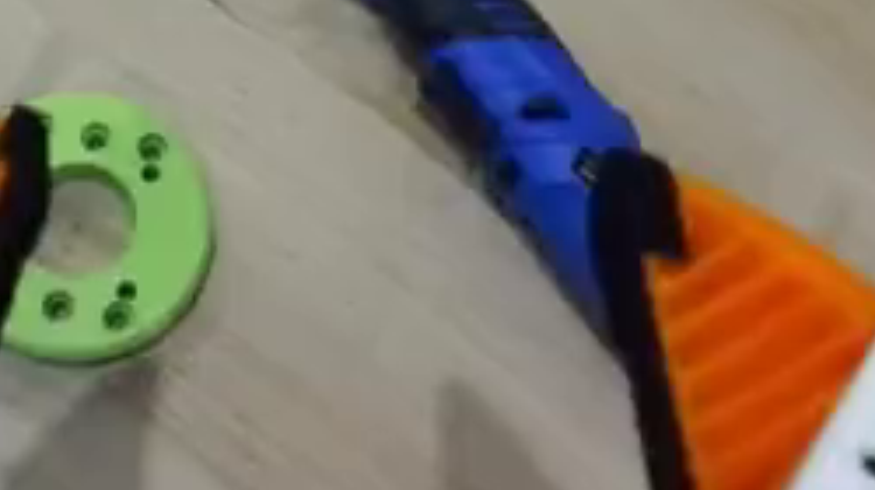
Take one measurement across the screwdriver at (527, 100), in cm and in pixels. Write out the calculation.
Actual size ≈ 4.9 cm
Opposite edges: (463, 151), (576, 63)
Apparent size = √((576 − 463)² + (151 − 63)²) = 143 px
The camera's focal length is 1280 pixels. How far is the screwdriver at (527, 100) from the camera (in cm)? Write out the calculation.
Depth = focal length × actual size / apparent size = 1280 × 4.9 / 143 = 43.9 cm
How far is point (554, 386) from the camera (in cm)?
44.3
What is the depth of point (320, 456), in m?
0.42
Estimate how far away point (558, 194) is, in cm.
42.2
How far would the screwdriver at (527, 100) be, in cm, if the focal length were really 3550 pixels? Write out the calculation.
Depth = focal length × actual size / apparent size = 3550 × 4.9 / 143 = 121.6 cm
